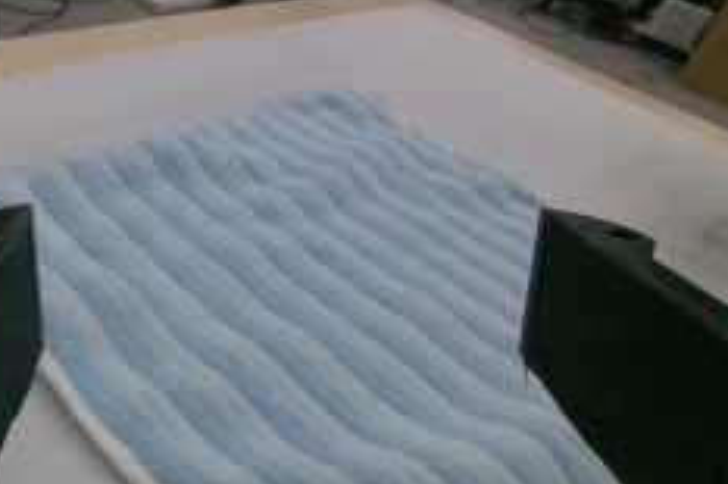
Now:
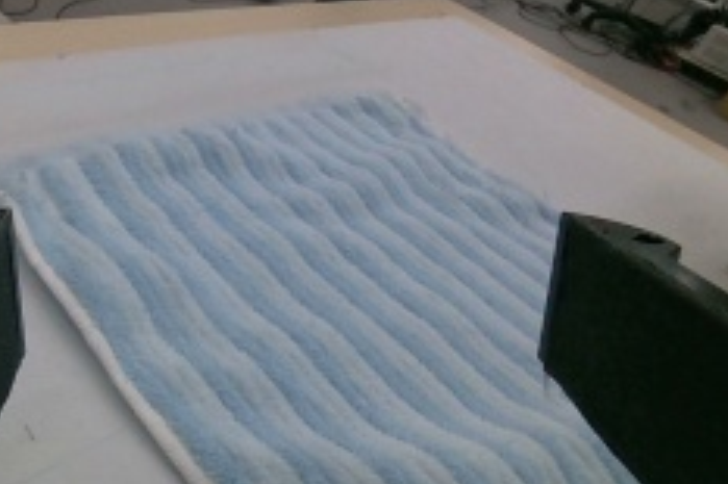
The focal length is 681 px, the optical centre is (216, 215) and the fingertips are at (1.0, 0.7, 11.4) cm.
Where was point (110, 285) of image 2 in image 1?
[66, 310]
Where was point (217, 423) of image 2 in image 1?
[188, 449]
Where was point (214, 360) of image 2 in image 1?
[181, 381]
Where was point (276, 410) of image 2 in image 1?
[251, 429]
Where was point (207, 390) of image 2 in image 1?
[175, 413]
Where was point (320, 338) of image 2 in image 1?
[294, 347]
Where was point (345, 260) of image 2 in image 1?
[315, 261]
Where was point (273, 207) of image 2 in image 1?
[236, 212]
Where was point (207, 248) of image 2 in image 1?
[169, 261]
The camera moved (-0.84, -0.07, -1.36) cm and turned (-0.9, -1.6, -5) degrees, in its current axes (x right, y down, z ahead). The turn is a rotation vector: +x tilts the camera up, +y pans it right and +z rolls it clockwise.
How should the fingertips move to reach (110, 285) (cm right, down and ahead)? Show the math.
In image 1: (66, 310)
Lens distortion: small
With the camera's turn undone = (66, 310) rotated by (0.9, 1.6, 5) degrees = (79, 286)
Disparity in x = 79 - 110 = -31 px
Pixels from centre = 79 - 216 = -137 px
Depth = (focal length · move right - pixels from centre · move ahead) / disparity = (681 · (-0.84) - (-137) · (-1.36)) / (-31) = (-572.04 - 186.32) / (-31) = -758.36 / (-31) = 24.5 cm
Right of the camera = (x - centre x) · depth / focal length = (110 - 216) · 24.5 / 681 = -3.8 cm
Down from the camera = (y - centre y) · depth / focal length = (285 - 215) · 24.5 / 681 = 2.5 cm
Offset = (right, down, depth) - fingertips = (-3.8, 2.5, 24.5) - (1.0, 0.7, 11.4) = (-4.8, 1.8, 13.1) cm
Is that point where the fingertips would close? no
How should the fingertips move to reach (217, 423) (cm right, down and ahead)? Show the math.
In image 1: (188, 449)
Lens distortion: small
With the camera's turn undone = (188, 449) rotated by (0.9, 1.6, 5) degrees = (187, 434)
Disparity in x = 187 - 217 = -30 px
Pixels from centre = 187 - 216 = -29 px
Depth = (focal length · move right - pixels from centre · move ahead) / disparity = (681 · (-0.84) - (-29) · (-1.36)) / (-30) = (-572.04 - 39.44) / (-30) = -611.48 / (-30) = 20.4 cm
Right of the camera = (x - centre x) · depth / focal length = (217 - 216) · 20.4 / 681 = 0.0 cm
Down from the camera = (y - centre y) · depth / focal length = (423 - 215) · 20.4 / 681 = 6.2 cm
Offset = (right, down, depth) - fingertips = (0.0, 6.2, 20.4) - (1.0, 0.7, 11.4) = (-1.0, 5.5, 9.0) cm
Is that point where the fingertips would close? no
